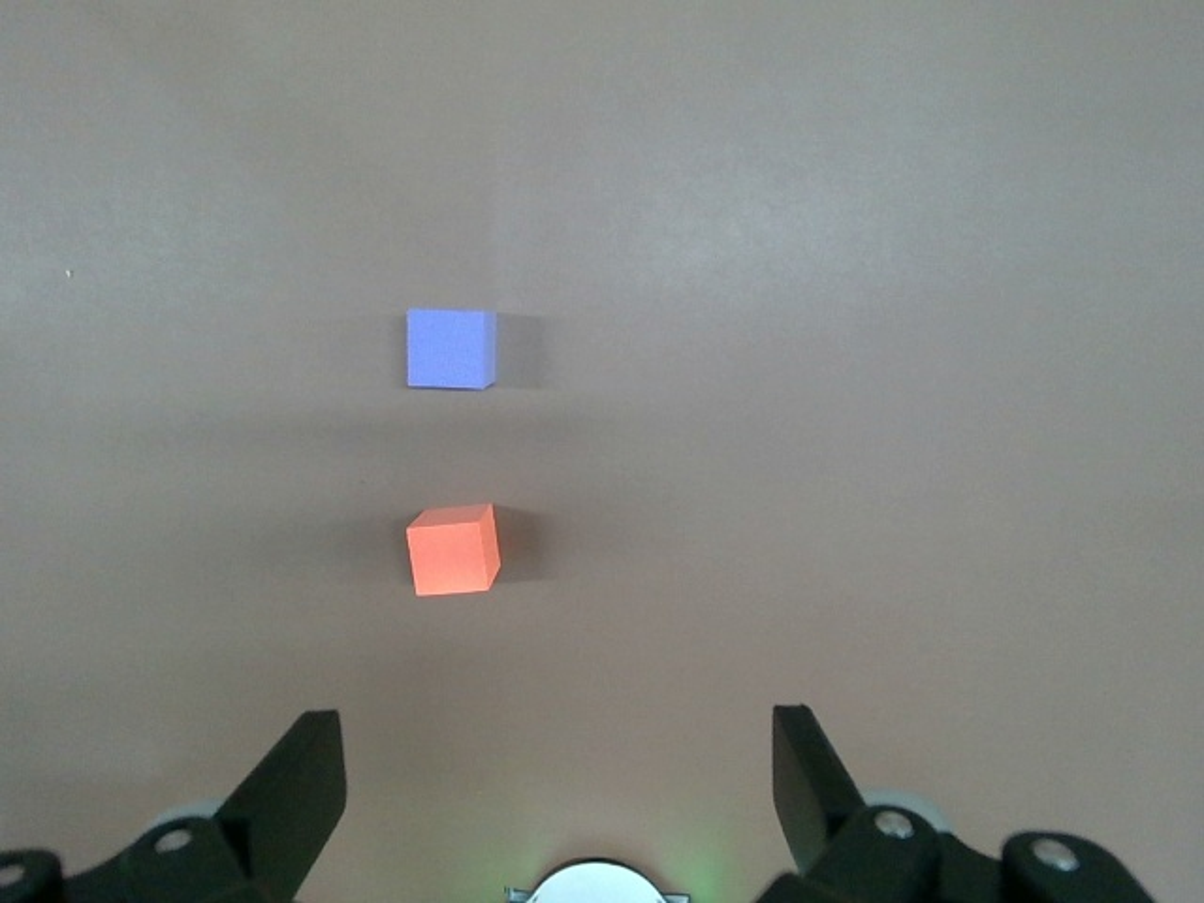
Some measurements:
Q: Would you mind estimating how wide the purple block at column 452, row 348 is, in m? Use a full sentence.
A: The purple block at column 452, row 348 has a width of 0.069 metres.
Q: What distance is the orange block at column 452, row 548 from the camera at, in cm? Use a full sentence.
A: Relative to the camera, the orange block at column 452, row 548 sits at a depth of 60.2 centimetres.
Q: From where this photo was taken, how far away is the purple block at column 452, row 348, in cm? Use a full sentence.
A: The purple block at column 452, row 348 has a depth from the camera of 57.0 centimetres.
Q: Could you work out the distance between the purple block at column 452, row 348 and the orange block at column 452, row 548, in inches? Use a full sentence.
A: A string stretched from the purple block at column 452, row 348 to the orange block at column 452, row 548 would measure 6.4 inches.
